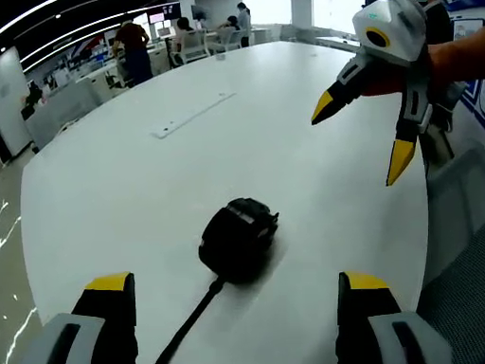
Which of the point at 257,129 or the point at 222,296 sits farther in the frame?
the point at 257,129

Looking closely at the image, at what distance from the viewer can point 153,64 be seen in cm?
277.4

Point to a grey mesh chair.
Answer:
(466,250)

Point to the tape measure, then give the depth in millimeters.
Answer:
(237, 239), 170 millimeters

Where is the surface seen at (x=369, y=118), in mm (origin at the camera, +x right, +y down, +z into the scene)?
(358, -180, 465)

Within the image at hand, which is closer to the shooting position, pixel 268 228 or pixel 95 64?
pixel 268 228

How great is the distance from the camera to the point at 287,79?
2.259 ft

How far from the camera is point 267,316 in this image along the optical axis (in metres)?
0.18

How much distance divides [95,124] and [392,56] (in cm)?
83.3

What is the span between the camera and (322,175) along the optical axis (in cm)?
32.3

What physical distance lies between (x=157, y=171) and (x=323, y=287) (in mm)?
334

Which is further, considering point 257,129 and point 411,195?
point 257,129

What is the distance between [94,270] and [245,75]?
0.81 meters

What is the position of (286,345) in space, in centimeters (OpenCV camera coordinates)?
(4.6, 17.4, 15.7)

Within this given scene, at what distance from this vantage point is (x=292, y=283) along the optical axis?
20.7 centimetres

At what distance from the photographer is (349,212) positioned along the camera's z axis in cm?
26.8

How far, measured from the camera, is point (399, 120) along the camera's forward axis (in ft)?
0.50

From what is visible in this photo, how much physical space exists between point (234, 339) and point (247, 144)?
0.34 metres

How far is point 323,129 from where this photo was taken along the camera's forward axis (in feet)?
1.39
